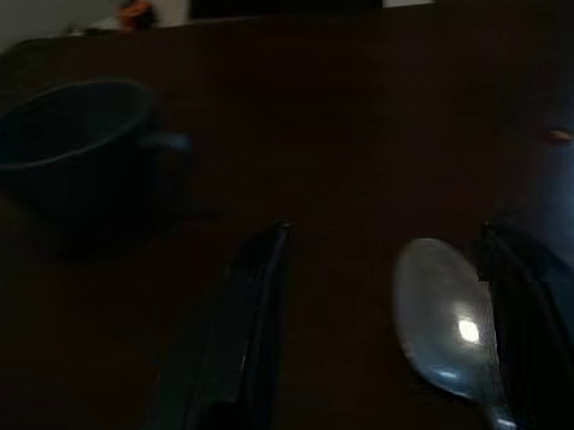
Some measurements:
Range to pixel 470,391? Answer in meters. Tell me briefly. Relative to the camera, pixel 470,391 sits at a depth of 0.187 m.
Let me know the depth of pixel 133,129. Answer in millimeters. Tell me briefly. From where the picture was taken, pixel 133,129 is about 274 mm away.
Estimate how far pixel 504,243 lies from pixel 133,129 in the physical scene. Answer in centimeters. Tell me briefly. The segment joining pixel 133,129 and pixel 504,243 has a length of 22.0 cm.
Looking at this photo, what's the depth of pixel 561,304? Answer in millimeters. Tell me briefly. The camera sees pixel 561,304 at a depth of 75 mm.
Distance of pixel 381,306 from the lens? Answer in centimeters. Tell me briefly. From where the picture was taken, pixel 381,306 is about 23.3 cm away.
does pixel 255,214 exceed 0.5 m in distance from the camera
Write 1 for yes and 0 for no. 0
